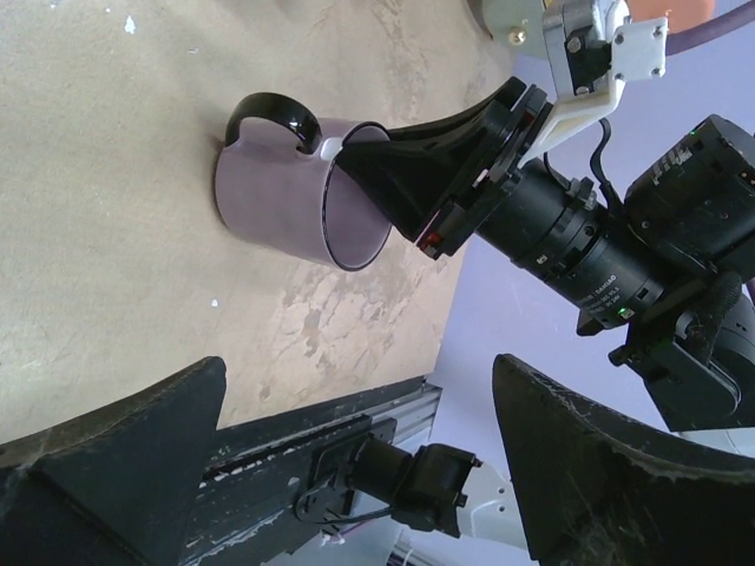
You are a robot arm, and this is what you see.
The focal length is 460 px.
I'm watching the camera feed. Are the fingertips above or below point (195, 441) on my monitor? above
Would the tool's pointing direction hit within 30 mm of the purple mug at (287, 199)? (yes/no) no
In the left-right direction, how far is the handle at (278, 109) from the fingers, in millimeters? left 43 mm
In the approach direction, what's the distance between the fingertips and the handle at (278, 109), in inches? approximately 5.5 in
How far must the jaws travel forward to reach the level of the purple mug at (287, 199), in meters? approximately 0.128 m
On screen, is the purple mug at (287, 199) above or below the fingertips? above
